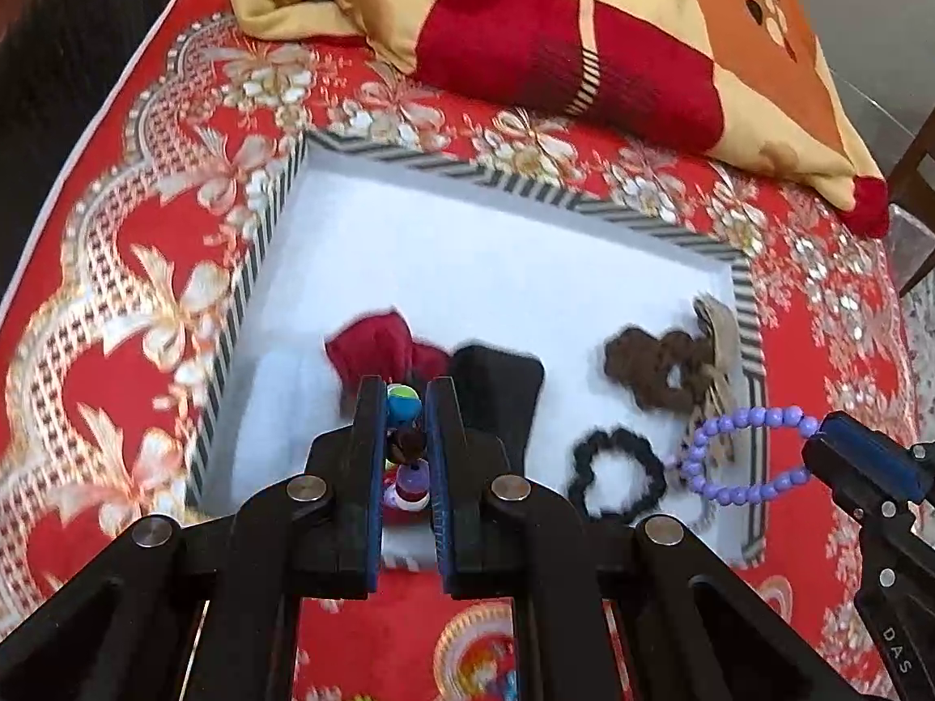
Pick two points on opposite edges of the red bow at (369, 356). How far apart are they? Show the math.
True span ≈ 5.2 cm
Edge pixels: (331, 364), (430, 344)
Span in the image = √((430 - 331)² + (364 - 344)²) = 101 px
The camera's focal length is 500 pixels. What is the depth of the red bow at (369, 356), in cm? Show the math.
Depth = focal length × true span / span in the image = 500 × 5.2 / 101 = 25.7 cm
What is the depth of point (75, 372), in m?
0.241
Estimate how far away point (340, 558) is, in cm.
6.5
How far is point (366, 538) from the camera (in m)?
0.068
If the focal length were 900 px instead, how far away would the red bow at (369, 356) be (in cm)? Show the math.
Depth = focal length × true span / span in the image = 900 × 5.2 / 101 = 46.3 cm
